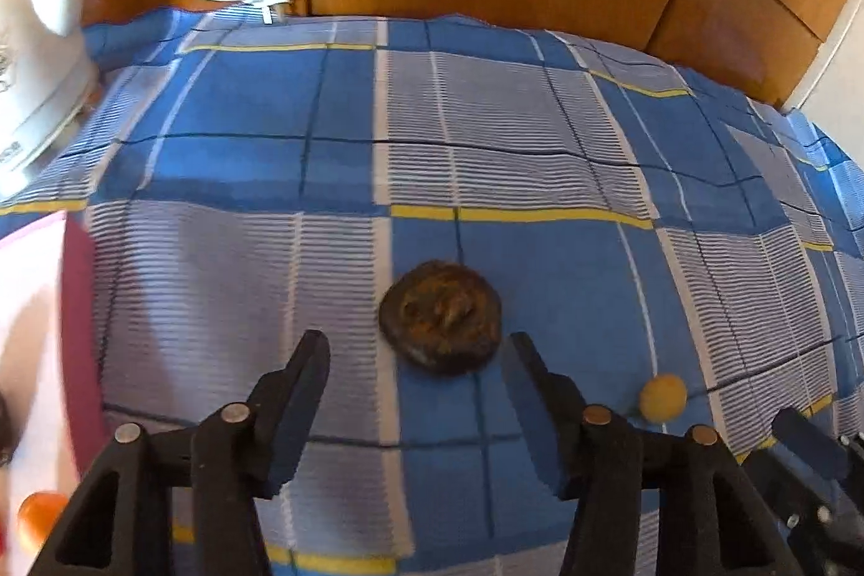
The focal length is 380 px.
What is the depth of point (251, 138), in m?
0.202
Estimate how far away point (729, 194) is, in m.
0.238
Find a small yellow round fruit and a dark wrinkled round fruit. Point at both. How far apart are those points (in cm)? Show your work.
Small yellow round fruit: at (661, 398), depth: about 13.4 cm
Dark wrinkled round fruit: at (442, 316), depth: about 13.9 cm
Difference in the image plane: about 10.9 cm
Depth difference = 13.9 - 13.4 = 0.5 cm
Distance = sqrt(difference in the image plane^2 + depth difference^2) = sqrt(10.9^2 + 0.5^2) = 10.9 cm
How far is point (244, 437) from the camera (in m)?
0.070
